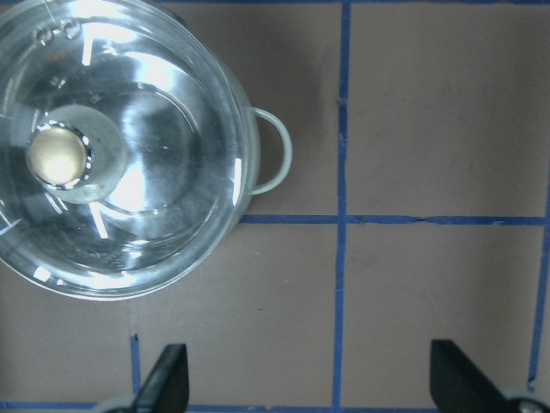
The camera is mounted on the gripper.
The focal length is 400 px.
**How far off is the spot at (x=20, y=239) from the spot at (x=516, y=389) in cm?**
about 56.2 cm

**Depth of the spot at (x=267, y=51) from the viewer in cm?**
about 43.3 cm

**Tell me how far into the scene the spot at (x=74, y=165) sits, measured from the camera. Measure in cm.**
about 25.4 cm

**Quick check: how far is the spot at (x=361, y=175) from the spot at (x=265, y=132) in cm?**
about 11.8 cm

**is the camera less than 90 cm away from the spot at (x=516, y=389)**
yes

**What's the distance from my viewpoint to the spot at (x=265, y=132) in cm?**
about 44.3 cm

